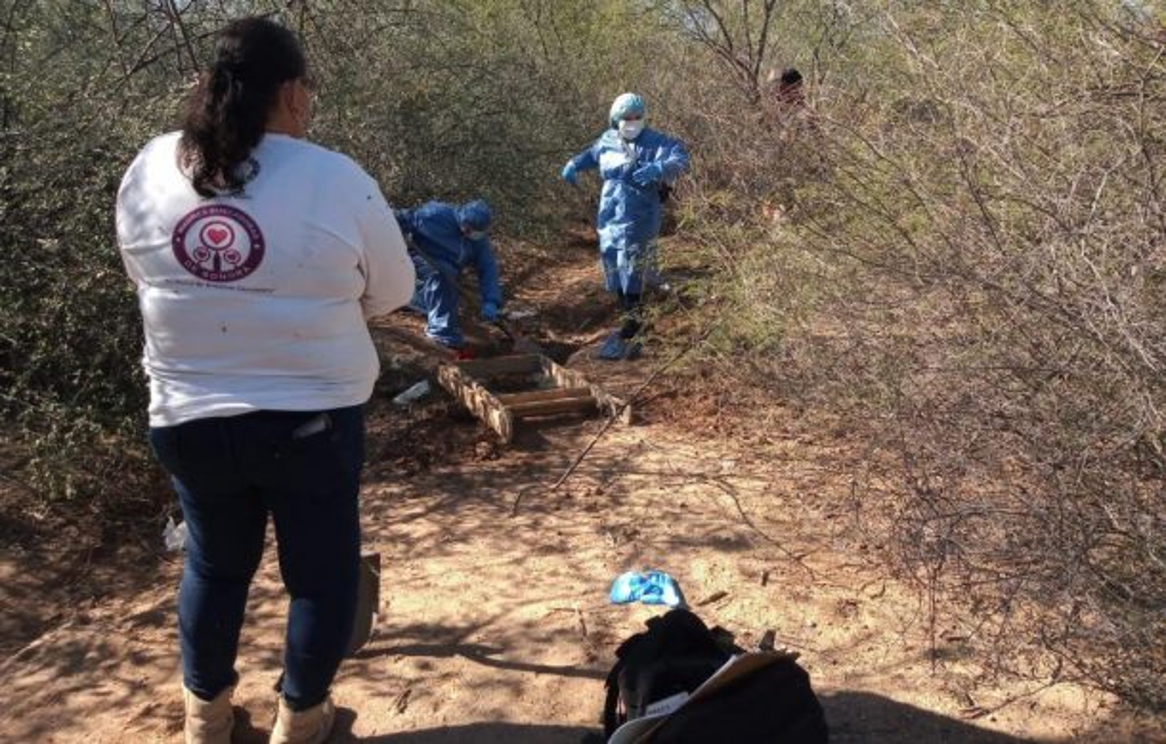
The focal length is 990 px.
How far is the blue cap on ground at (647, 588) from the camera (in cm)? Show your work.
Edges: (608, 591), (683, 594)
True size ≈ 23.4 cm
Size in pixels = √((683 − 608)² + (594 − 591)²) = 75 px
Depth = focal length × true size / size in pixels = 990 × 23.4 / 75 = 308.9 cm
